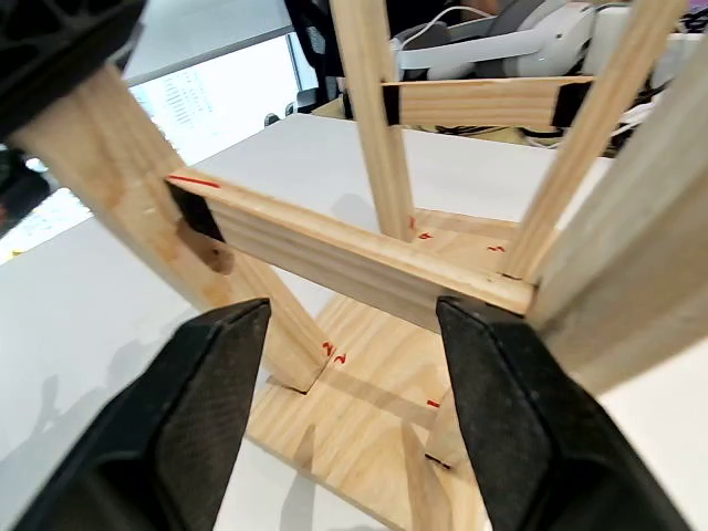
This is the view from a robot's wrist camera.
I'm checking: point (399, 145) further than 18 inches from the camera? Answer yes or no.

No.

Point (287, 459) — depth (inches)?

7.8 inches.

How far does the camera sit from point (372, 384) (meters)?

0.220 meters.

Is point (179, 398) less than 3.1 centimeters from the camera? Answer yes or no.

No.

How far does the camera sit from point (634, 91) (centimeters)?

16.5 centimeters.

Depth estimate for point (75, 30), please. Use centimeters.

8.2 centimeters.

